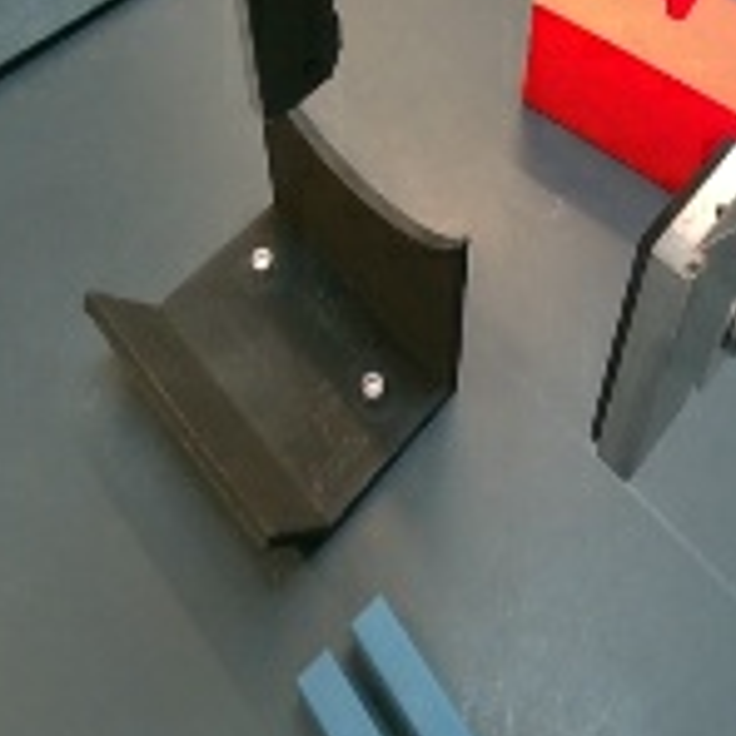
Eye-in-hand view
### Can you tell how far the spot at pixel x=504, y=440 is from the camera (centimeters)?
33.3 centimeters.

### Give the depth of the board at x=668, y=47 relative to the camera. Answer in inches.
14.4 inches.

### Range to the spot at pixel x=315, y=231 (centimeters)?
36.6 centimeters.

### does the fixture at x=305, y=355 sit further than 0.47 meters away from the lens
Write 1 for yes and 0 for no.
0

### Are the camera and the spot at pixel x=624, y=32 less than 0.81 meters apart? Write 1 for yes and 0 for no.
1

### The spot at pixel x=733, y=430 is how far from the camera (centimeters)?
33.1 centimeters.

